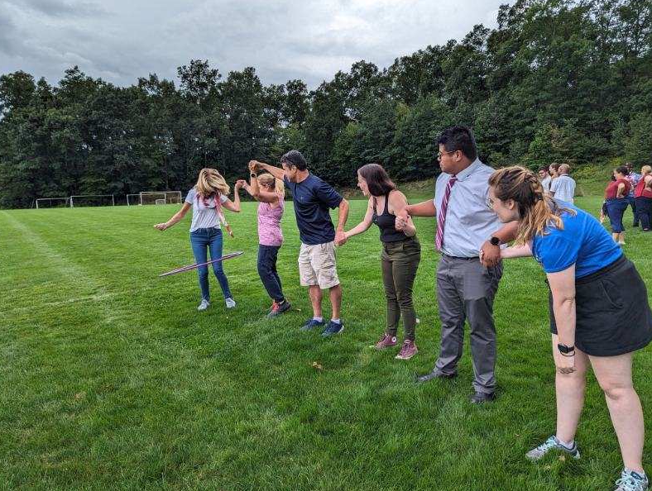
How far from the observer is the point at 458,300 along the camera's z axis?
334cm

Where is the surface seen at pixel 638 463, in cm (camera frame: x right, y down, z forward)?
(168, 118, 223)

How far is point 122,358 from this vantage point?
14.5 feet

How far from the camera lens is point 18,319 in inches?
233

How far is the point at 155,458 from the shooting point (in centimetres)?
273

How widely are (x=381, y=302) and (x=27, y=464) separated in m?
4.45

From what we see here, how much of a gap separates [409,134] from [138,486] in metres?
55.5

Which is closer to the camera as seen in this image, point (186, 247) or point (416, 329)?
point (416, 329)

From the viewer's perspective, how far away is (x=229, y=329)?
206 inches

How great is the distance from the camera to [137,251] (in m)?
11.2

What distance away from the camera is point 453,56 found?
61375 mm

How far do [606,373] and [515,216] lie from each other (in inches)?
37.7

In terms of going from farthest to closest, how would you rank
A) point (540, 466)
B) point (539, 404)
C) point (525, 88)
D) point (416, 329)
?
point (525, 88) > point (416, 329) > point (539, 404) > point (540, 466)

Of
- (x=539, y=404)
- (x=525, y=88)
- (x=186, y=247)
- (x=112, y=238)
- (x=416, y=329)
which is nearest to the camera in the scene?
(x=539, y=404)

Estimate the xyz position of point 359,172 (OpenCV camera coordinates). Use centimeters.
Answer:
(32, -69, 390)

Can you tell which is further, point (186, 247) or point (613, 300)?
point (186, 247)

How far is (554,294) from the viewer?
2123 mm

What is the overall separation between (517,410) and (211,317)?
156 inches

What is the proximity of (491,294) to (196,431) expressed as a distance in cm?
241

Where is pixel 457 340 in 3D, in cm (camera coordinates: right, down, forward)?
(111, 81, 349)

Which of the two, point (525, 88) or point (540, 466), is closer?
point (540, 466)

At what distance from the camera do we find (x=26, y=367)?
14.0ft

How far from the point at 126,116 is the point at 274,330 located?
59050mm
